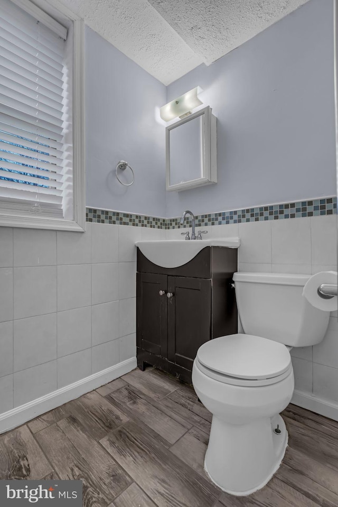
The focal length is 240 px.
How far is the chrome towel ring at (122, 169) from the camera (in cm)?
176.0
